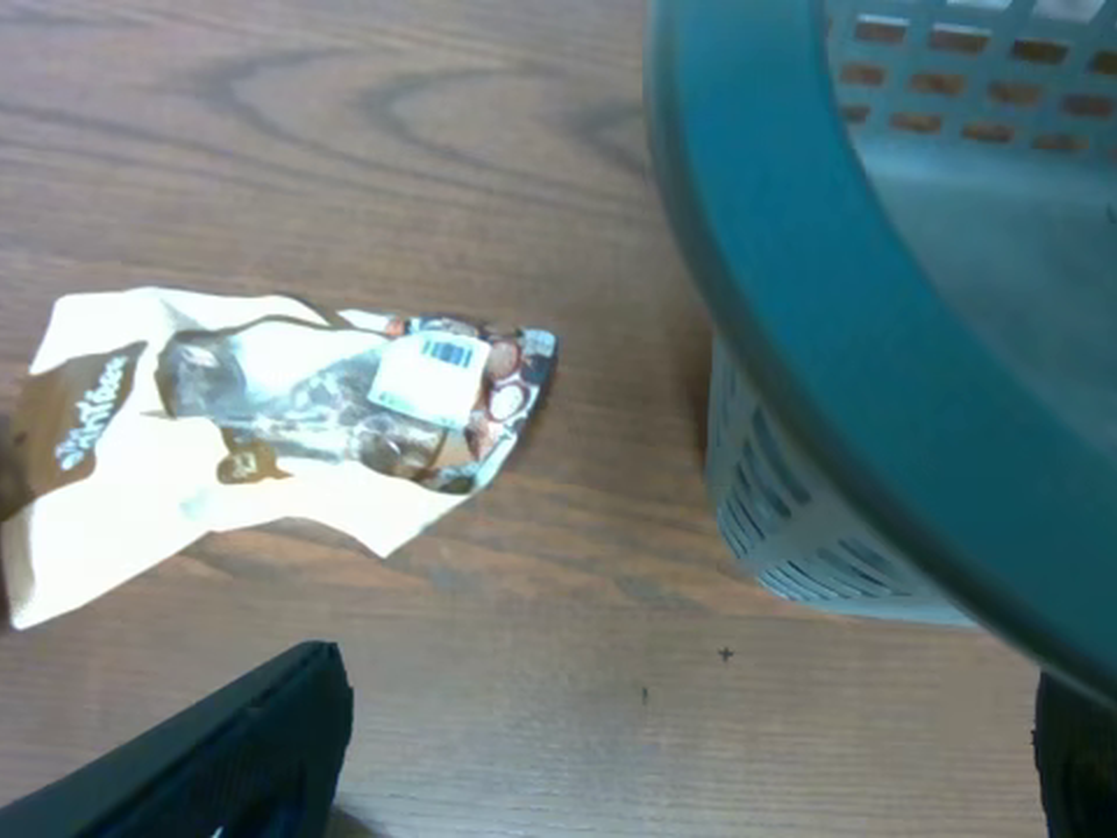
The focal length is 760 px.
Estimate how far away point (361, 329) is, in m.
0.35
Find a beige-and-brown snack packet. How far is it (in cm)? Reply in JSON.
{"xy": [226, 410], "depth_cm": 29.8}
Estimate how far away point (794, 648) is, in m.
0.33
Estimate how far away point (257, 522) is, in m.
0.32
